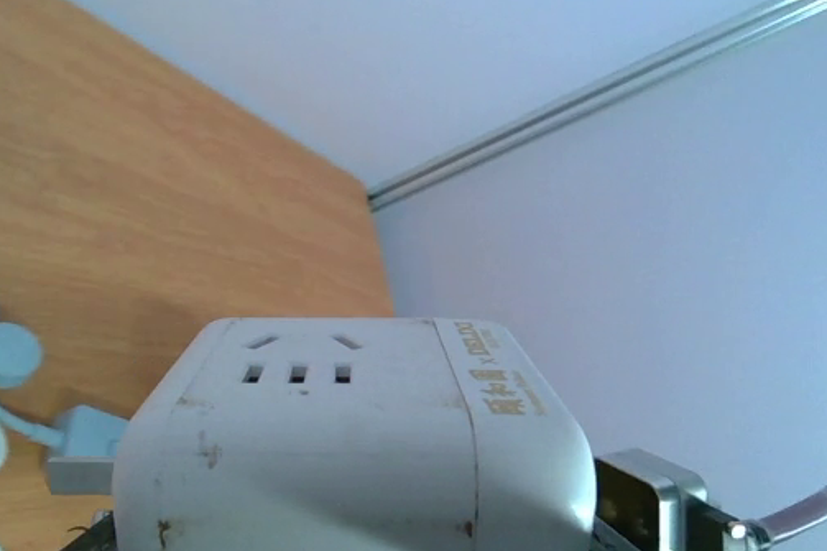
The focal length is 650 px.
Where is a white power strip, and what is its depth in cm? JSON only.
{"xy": [355, 497], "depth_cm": 7.3}
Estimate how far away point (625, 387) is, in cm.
79.0
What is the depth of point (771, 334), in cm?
71.8
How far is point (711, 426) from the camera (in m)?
0.74
